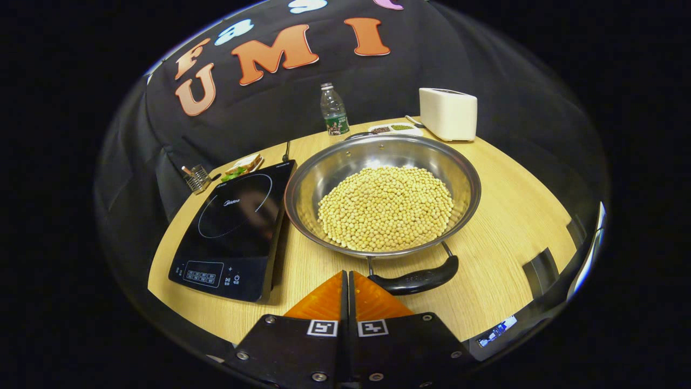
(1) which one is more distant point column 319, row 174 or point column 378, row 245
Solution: point column 319, row 174
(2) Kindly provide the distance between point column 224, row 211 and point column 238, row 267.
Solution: 164 mm
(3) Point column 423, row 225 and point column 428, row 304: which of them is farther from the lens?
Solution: point column 423, row 225
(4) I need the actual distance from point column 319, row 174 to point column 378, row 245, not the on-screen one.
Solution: 163 mm
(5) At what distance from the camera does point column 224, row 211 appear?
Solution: 272 mm
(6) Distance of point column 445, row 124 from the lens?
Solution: 373 mm
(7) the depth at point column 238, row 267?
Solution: 165 mm
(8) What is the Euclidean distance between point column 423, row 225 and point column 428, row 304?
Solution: 112 mm
